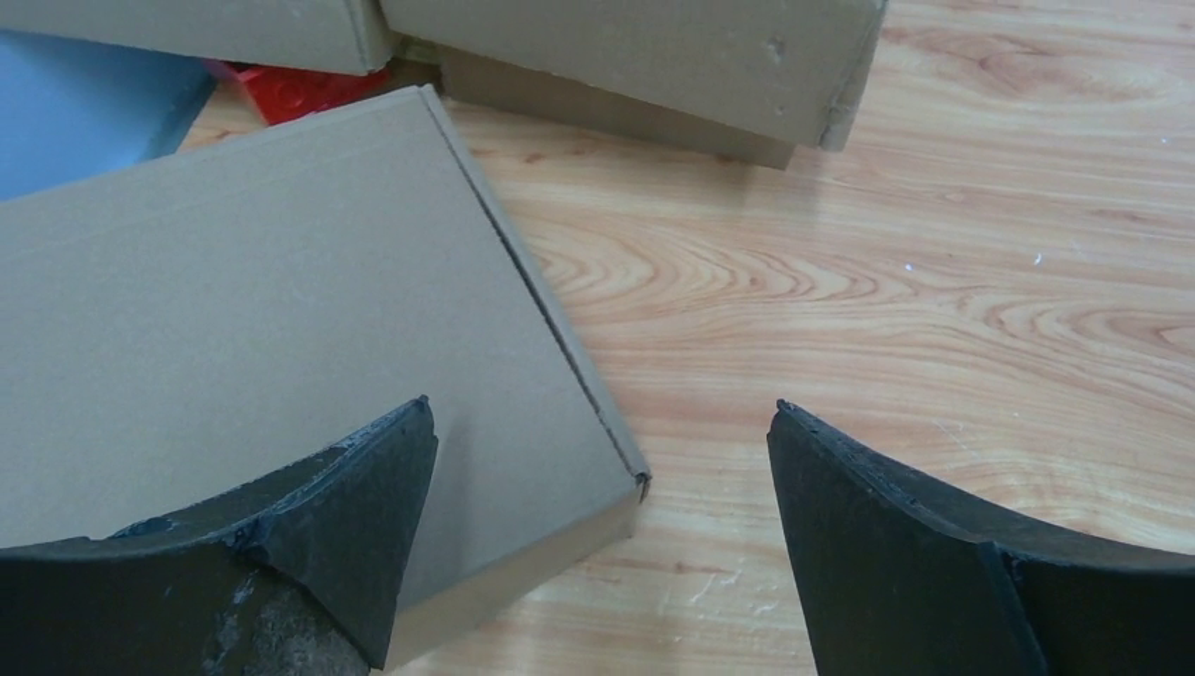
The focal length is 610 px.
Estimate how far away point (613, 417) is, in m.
0.175
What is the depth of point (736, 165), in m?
0.308
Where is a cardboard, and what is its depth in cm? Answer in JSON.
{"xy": [300, 34], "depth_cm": 24.3}
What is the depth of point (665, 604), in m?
0.210
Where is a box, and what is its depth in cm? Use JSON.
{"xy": [757, 66], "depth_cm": 20.5}
